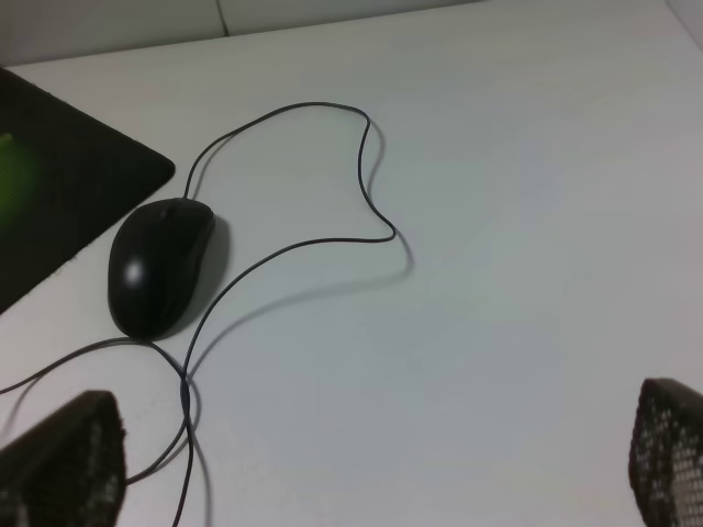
Query: whats closer to the camera the mouse at [156, 266] or the surface at [76, 222]
Result: the mouse at [156, 266]
Query: Please tell me the depth of the surface at [18, 291] as seen from the camera. I need it in millimeters. A rough figure will do.
Result: 477 millimeters
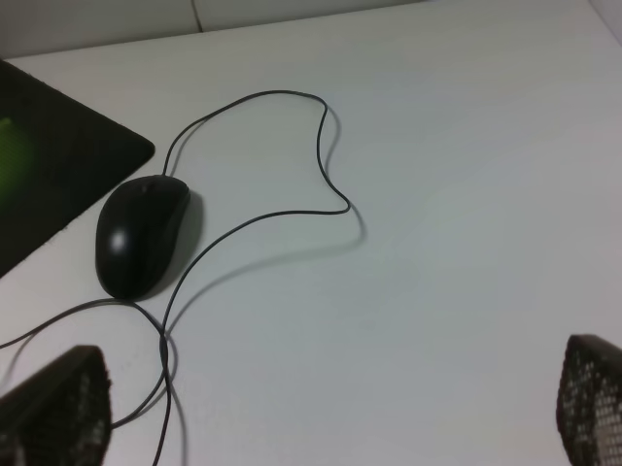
Query: whats closer to the camera the surface at [352, 299] or the surface at [29, 110]
Result: the surface at [352, 299]
Query: Please tell me the depth of the surface at [599, 92] as seen from the camera. I need it in millimeters. A rough figure will do.
Result: 560 millimeters
